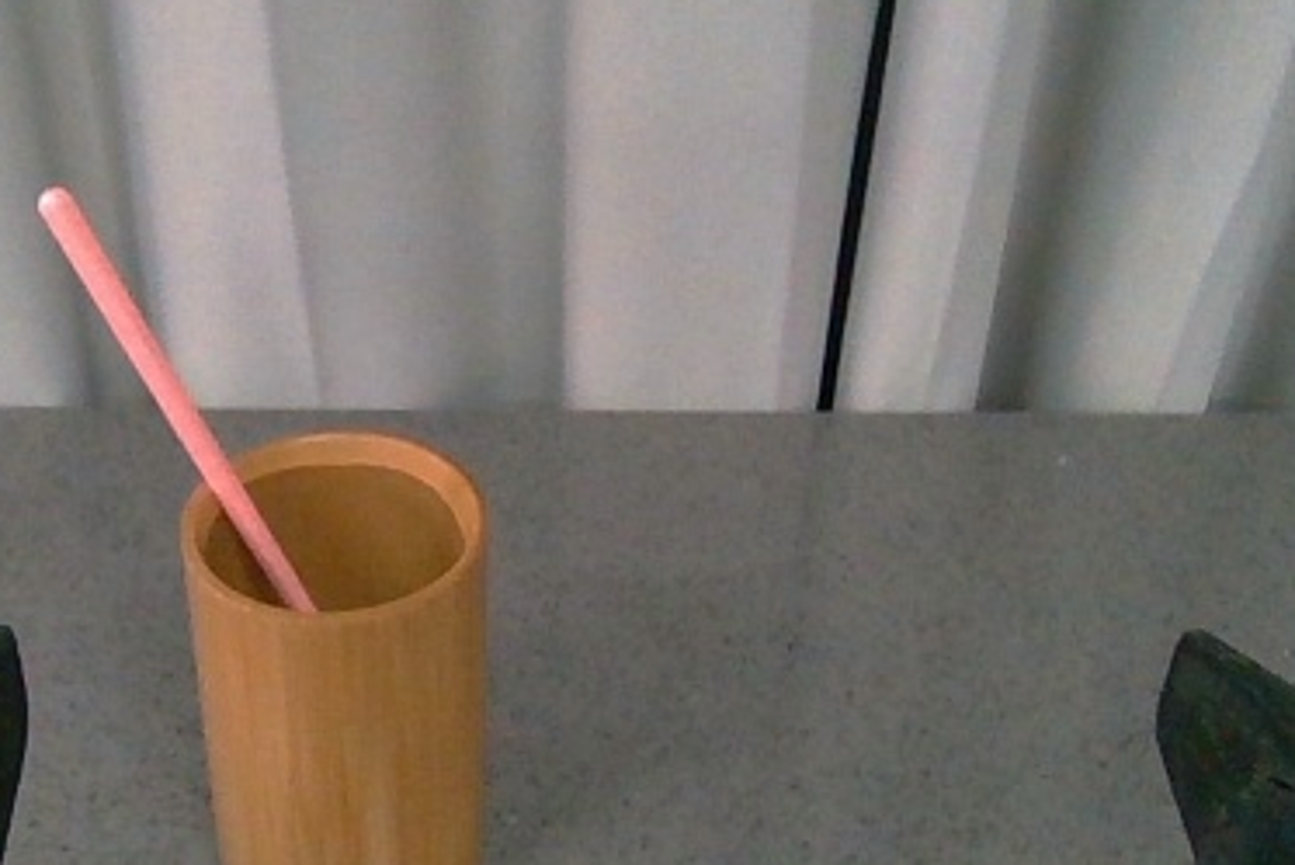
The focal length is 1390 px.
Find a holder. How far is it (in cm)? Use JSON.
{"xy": [341, 689], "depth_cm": 33.5}
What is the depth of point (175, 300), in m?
0.646
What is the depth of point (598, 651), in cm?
50.5
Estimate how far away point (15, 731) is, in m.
0.100
